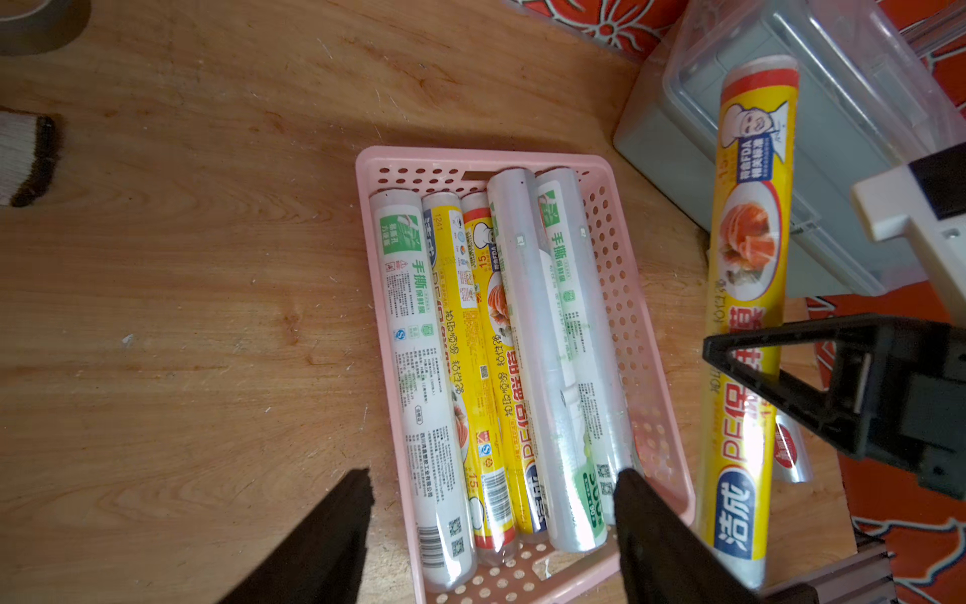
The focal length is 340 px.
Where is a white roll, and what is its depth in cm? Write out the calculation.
Pixel: (565, 462)
Edges: (521, 365), (567, 356)
Span in the image = sqrt((567 - 521)^2 + (365 - 356)^2) = 47 px
True span: about 4.0 cm
Distance = focal length * true span / span in the image = 340 * 4.0 / 47 = 28.9 cm
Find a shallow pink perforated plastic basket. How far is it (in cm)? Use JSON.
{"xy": [545, 575], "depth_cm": 26.4}
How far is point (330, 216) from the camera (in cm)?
31.9
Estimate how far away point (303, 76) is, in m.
0.336
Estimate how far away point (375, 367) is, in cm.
30.8
